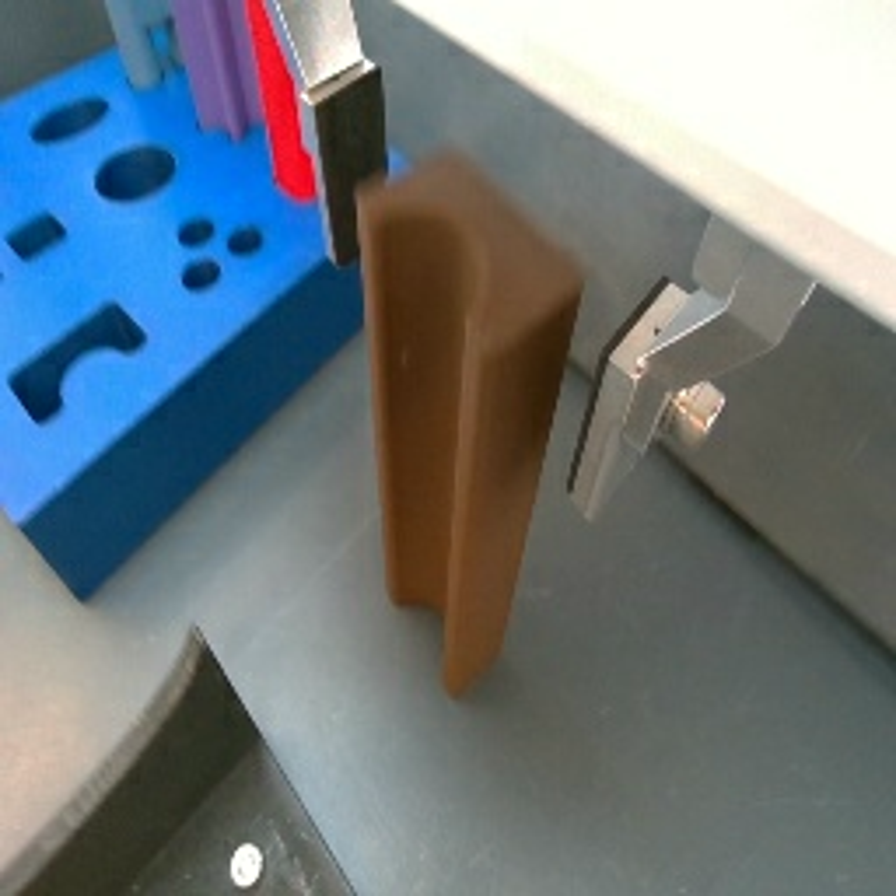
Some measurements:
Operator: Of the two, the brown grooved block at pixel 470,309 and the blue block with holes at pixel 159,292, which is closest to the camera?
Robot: brown grooved block
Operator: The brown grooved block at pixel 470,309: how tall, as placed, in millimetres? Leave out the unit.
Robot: 151
